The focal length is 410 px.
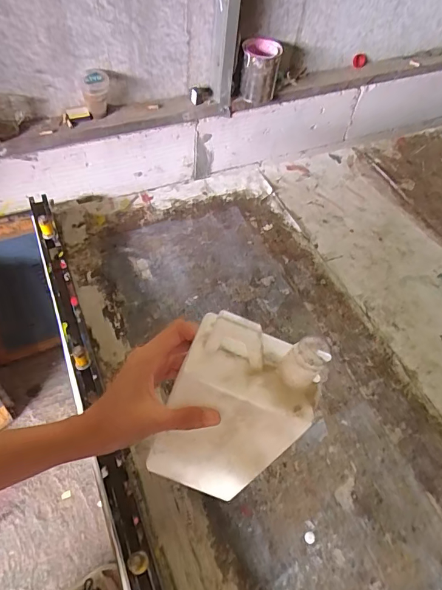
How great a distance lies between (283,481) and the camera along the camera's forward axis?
44.5 centimetres

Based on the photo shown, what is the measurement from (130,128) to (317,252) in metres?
0.70

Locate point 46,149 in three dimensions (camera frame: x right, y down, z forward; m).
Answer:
(-0.437, -0.362, 1.014)

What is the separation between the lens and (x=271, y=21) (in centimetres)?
113.4

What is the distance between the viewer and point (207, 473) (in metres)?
0.36

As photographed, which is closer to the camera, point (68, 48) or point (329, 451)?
point (329, 451)

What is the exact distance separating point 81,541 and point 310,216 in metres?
0.99

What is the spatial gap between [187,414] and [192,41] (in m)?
1.08

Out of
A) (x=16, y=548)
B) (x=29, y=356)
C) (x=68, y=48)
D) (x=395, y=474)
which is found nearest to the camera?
(x=395, y=474)

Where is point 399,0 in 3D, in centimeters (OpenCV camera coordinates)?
(57.2, -94.2, 130.1)

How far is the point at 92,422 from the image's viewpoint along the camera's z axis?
1.018ft

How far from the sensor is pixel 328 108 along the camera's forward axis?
137.7cm

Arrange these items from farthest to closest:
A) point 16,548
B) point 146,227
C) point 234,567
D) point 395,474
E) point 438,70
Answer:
point 438,70
point 16,548
point 146,227
point 395,474
point 234,567

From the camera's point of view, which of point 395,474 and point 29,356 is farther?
point 29,356

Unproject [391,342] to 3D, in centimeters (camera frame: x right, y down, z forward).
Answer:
(23.7, 6.6, 56.1)

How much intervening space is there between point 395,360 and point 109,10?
973mm

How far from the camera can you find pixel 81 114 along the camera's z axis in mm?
1025

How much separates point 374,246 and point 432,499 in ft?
1.24

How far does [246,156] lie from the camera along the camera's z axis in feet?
4.42

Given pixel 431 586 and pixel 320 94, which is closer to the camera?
pixel 431 586

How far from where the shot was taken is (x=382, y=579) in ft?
1.32

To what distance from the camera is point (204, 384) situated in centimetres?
26.8

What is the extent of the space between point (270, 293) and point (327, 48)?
3.548ft
